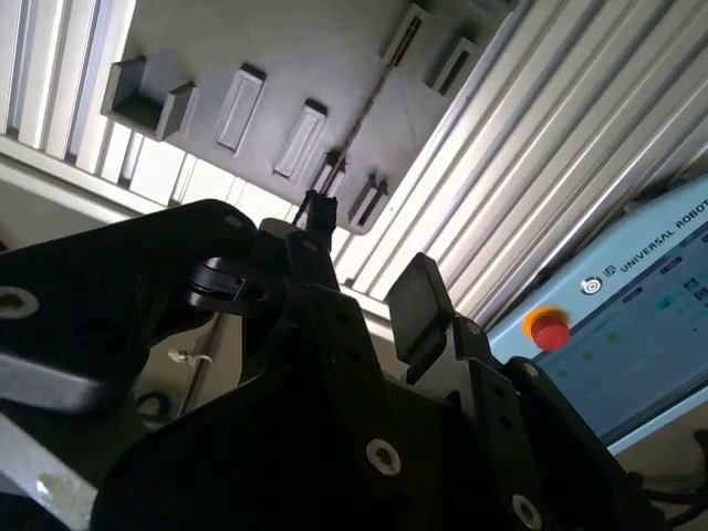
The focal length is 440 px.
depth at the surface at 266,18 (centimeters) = 27
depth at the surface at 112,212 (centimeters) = 35
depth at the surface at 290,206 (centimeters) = 35
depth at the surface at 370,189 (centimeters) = 32
